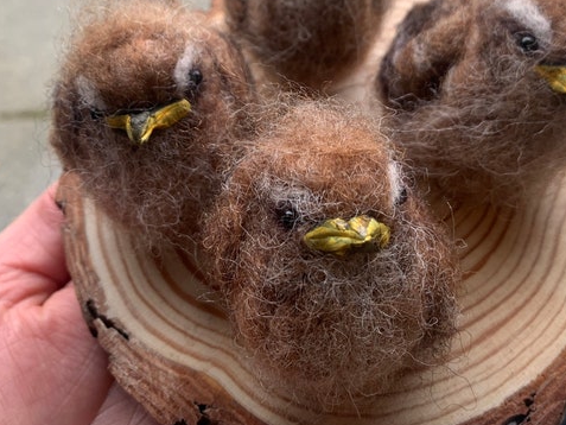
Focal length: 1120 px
Q: Please, the length of the bird's yellow beak seen at (148, 120), in centimeters? Format: JSON
A: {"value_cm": 2.0}
Q: Estimate the needle-felted bird sculpture seen at (330, 259)'s real width, not how big it looks in the image. Answer in centimeters. Format: JSON
A: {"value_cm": 5.2}
Q: depth from camera for the cut log surface seen at (500, 299)
Answer in centimeters. Format: JSON
A: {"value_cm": 29.3}
Q: Using depth, how far is the needle-felted bird sculpture seen at (330, 259) from the cut log surface seen at (500, 299), in centimeters? Format: JSON
A: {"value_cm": 7.0}
